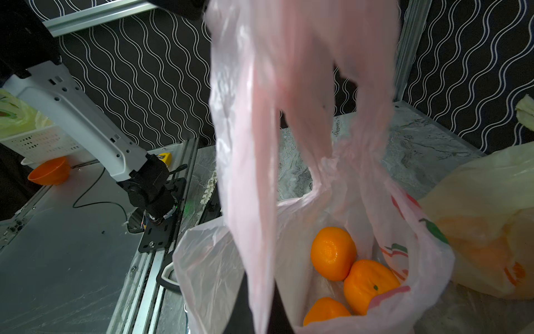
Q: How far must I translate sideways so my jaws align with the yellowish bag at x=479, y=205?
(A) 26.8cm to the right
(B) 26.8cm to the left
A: A
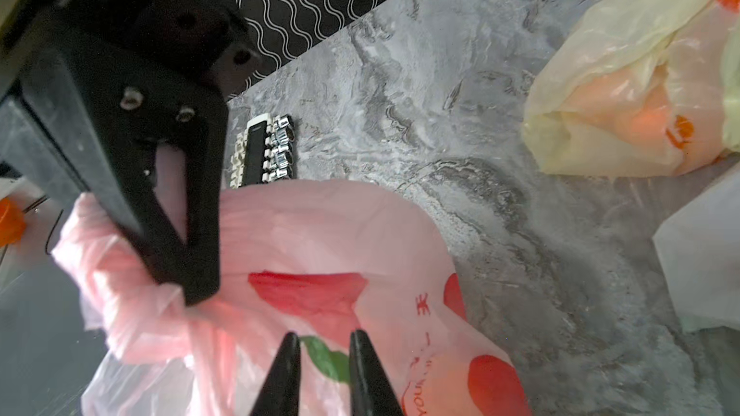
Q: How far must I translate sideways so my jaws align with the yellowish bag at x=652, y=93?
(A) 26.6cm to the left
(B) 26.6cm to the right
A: B
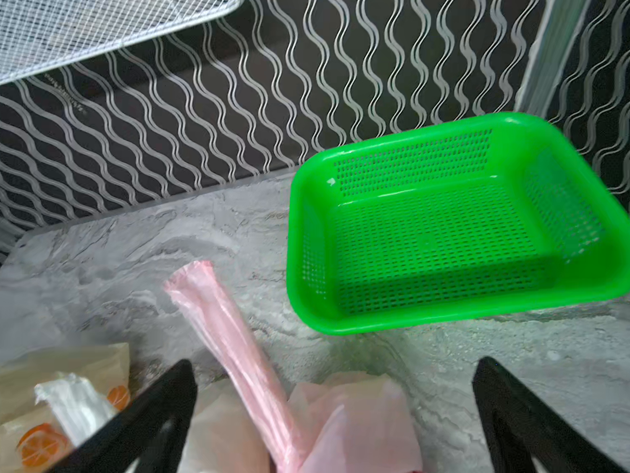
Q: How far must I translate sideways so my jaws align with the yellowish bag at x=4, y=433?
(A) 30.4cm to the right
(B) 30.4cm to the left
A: B
